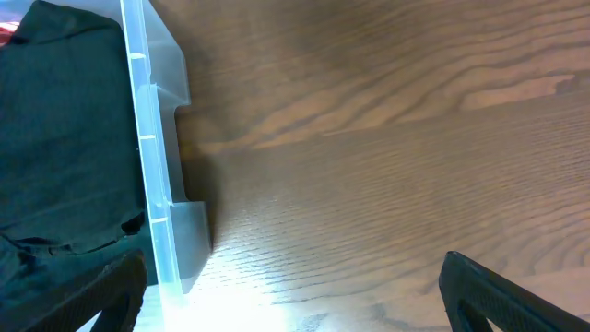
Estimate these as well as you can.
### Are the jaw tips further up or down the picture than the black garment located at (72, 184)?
In the picture, the jaw tips appear further down.

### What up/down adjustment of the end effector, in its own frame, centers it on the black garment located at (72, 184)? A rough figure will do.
The gripper's vertical error to the black garment located at (72, 184), expressed in its own frame, is 4 centimeters down.

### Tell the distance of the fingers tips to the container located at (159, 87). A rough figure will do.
The container is located 17 centimeters from the end effector's fingertips.

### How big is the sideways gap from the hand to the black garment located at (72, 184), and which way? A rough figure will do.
The lateral shift required before the jaws line up with the black garment is 18 centimeters to the left.

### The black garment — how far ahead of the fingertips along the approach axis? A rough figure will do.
Moving straight along its axis, the tool tip reaches the level of the black garment after 14 centimeters.

